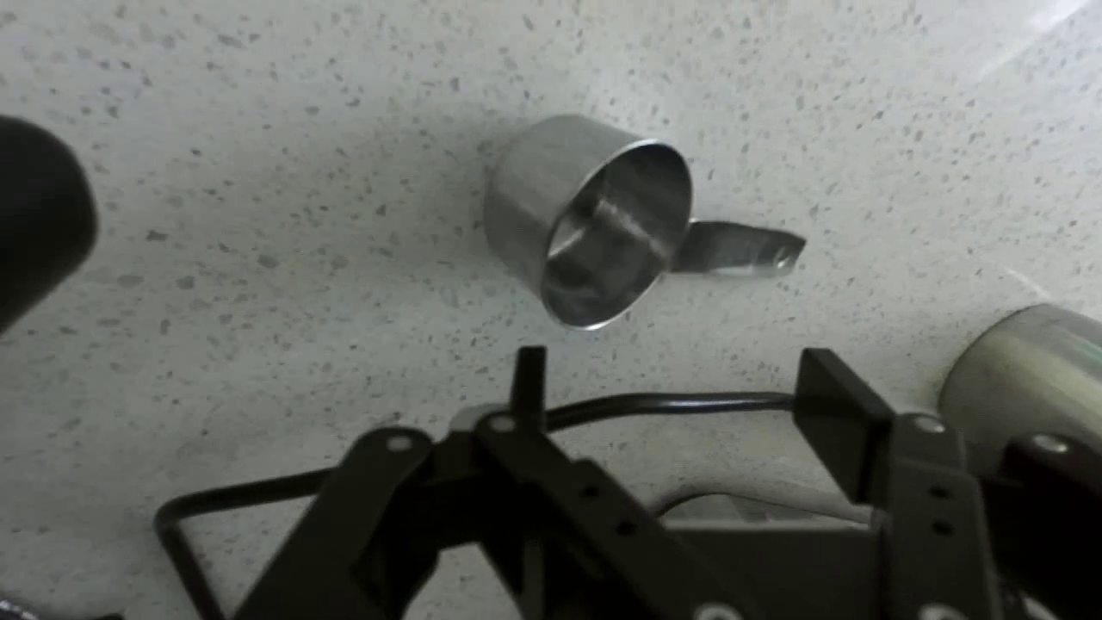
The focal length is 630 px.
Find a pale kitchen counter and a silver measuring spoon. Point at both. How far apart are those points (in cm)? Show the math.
Pale kitchen counter: pixel (283, 154), depth ≈ 16.9 cm
Silver measuring spoon: pixel (528, 200), depth ≈ 16.9 cm
Difference in the image plane ≈ 6.6 cm
Depth difference = 16.9 - 16.9 = 0.0 cm
Distance = √(difference in the image plane² + depth difference²) = √(6.6² + 0.0²) = 6.6 cm
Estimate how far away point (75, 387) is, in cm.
18.4
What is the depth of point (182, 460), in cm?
20.6
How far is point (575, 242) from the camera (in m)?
0.206
